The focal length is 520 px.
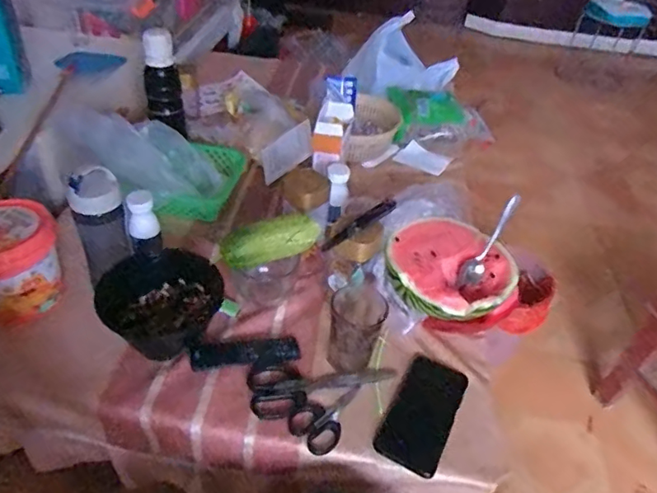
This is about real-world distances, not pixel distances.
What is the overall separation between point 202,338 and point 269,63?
104.4 cm

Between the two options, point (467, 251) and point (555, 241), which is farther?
point (555, 241)

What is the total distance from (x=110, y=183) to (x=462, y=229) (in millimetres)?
501

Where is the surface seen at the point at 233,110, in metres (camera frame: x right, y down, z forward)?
(-0.219, -0.314, 1.179)

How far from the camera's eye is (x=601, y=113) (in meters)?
2.258

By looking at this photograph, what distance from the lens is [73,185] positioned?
64.4 cm

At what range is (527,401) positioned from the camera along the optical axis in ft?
3.826

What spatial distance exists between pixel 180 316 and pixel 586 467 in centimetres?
91.2

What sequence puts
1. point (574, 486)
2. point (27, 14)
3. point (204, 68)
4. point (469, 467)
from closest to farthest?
point (469, 467) < point (574, 486) < point (27, 14) < point (204, 68)

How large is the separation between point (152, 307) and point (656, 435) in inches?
41.54

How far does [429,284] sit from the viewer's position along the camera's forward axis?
0.713 meters

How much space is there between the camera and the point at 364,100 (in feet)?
3.862

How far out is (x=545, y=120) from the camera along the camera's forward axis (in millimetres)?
2269

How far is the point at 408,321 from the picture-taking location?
0.740m

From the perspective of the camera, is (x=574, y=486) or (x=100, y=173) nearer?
(x=100, y=173)

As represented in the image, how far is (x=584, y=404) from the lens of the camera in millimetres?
1204

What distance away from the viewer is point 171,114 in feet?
3.193

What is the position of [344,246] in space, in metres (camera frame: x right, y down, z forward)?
(0.021, 0.001, 0.688)

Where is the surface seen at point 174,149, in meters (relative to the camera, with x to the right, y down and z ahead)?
(-0.286, -0.180, 0.943)

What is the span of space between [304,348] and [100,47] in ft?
2.931

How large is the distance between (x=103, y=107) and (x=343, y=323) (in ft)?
2.335

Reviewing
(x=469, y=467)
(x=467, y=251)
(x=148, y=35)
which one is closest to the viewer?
(x=469, y=467)

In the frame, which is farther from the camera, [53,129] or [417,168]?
[417,168]
